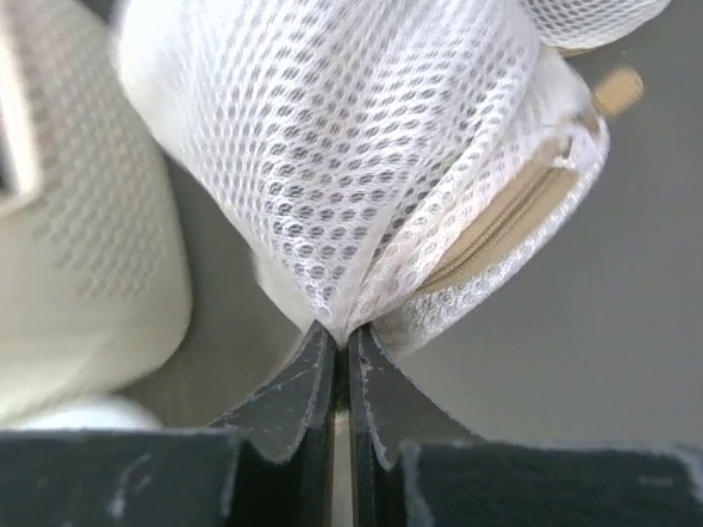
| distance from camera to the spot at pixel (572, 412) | 27.6 centimeters |
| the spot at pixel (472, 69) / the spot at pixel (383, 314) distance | 6.2 centimeters |
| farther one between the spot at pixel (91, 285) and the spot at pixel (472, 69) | The spot at pixel (91, 285) |
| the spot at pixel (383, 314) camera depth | 13.4 centimeters |
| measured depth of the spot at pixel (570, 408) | 27.6 centimeters |
